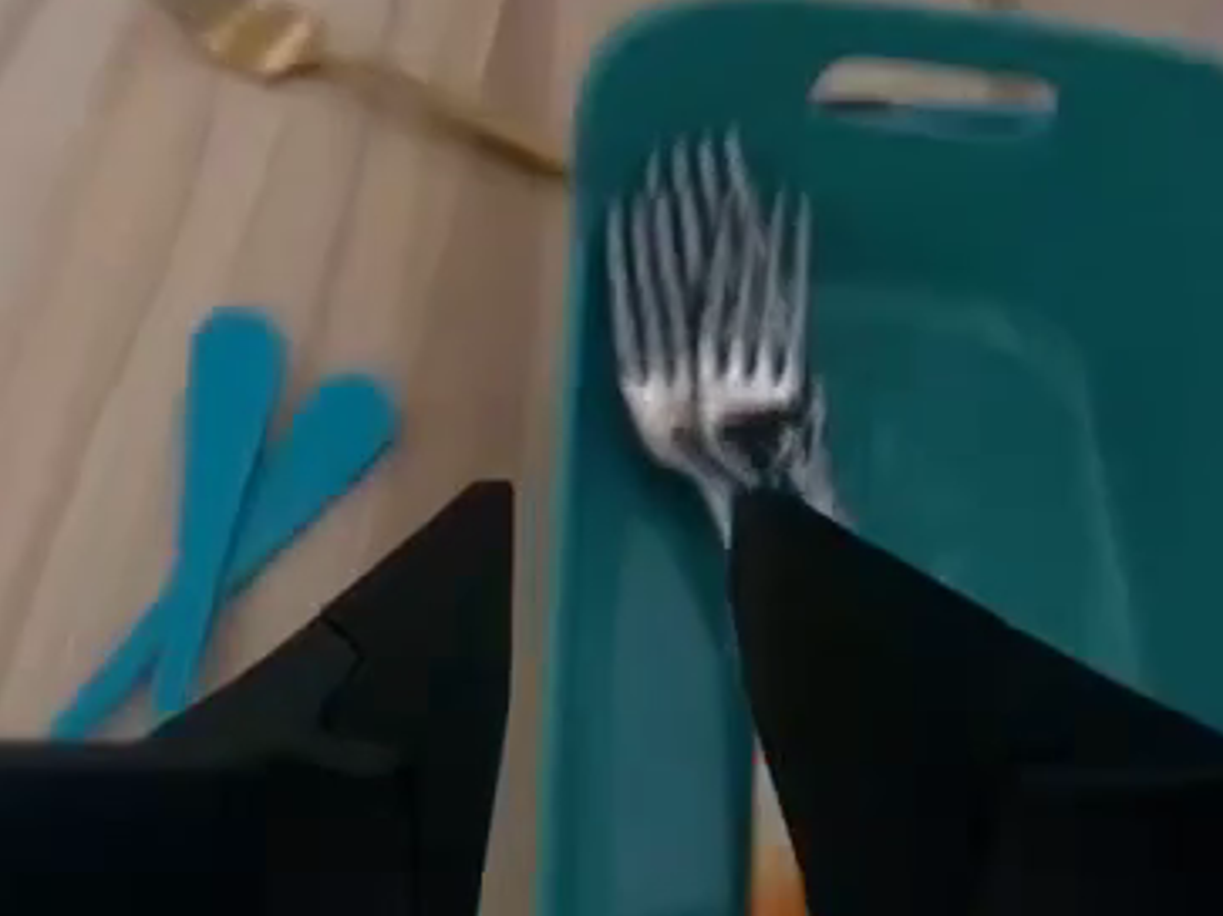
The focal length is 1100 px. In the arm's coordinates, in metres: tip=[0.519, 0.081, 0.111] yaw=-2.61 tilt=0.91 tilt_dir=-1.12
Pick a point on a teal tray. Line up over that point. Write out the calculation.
Teal tray: pixel (1160, 432)
Where the gripper would land: (567, 714)
Gap right in the picture: about 0.133 m
Gap up in the picture: about 0.069 m
Picture right, in the arm's axes = (cos(yaw), sin(yaw)) = (cos(-2.61), sin(-2.61)) = (-0.862, -0.507)
Picture up, in the arm's axes = (-sin(yaw), cos(yaw)) = (0.507, -0.862)
Move = gap right * picture right + gap up * picture up = 0.133 * (-0.862, -0.507) + 0.069 * (0.507, -0.862) = (-0.080, -0.127) m
Target = tip + move = (0.519, 0.081) + (-0.080, -0.127) = (0.439, -0.046) m
Distance to move = sqrt((-0.080)^2 + (-0.127)^2) = 0.150 m
Already lined up (within 0.02 m)? 0.150 >= 0.02, so no
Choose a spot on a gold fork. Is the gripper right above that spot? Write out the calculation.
Gold fork: pixel (261, 38)
Where the gripper would land: (567, 714)
Gap right in the picture: about -0.073 m
Gap up in the picture: about 0.175 m
Picture right, in the arm's axes = (cos(yaw), sin(yaw)) = (cos(-2.61), sin(-2.61)) = (-0.862, -0.507)
Picture up, in the arm's axes = (-sin(yaw), cos(yaw)) = (0.507, -0.862)
Move = gap right * picture right + gap up * picture up = -0.073 * (-0.862, -0.507) + 0.175 * (0.507, -0.862) = (0.152, -0.114) m
Target = tip + move = (0.519, 0.081) + (0.152, -0.114) = (0.671, -0.033) m
Distance to move = sqrt(0.152^2 + (-0.114)^2) = 0.190 m
Lined up (within 0.02 m)? 0.190 >= 0.02, so no
